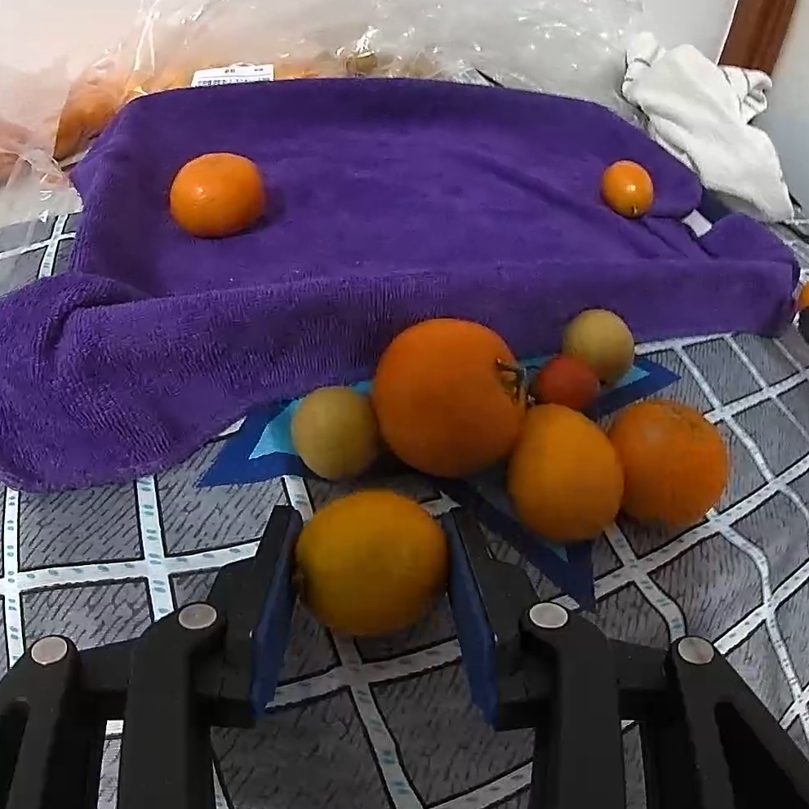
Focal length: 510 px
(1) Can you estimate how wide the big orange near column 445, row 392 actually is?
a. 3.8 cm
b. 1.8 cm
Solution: a
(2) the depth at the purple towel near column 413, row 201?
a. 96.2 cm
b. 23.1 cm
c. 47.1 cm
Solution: b
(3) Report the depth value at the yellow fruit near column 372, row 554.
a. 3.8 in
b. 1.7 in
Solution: a
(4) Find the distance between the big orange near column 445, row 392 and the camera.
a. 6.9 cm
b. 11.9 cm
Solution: b
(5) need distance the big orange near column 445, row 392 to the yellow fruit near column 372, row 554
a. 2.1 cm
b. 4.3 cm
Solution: b
